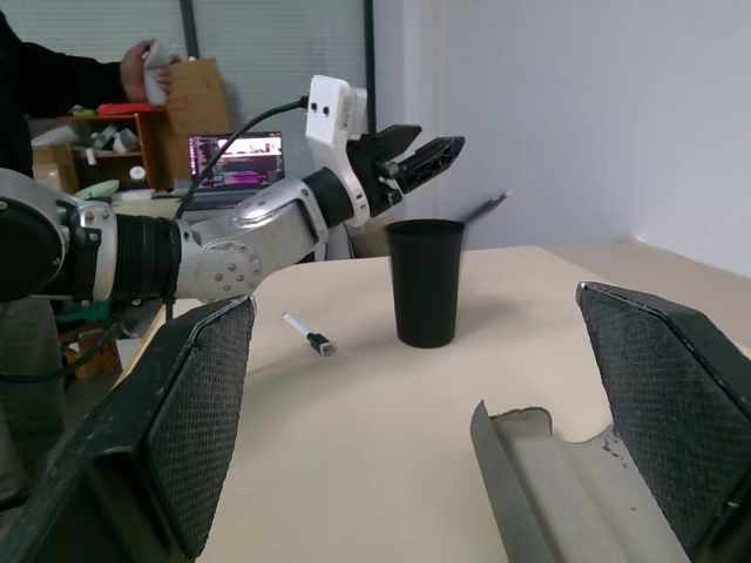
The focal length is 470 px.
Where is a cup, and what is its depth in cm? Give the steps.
Position in the image: (415, 282)
Edges: (392, 283), (458, 283)
Apparent span = 458 - 392 = 66 px
Actual span ≈ 6.3 cm
Depth = focal length · actual span / apparent span = 470 · 6.3 / 66 = 44.9 cm
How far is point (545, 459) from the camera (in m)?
0.302
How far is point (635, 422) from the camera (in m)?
0.080
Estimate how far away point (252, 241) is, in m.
0.343
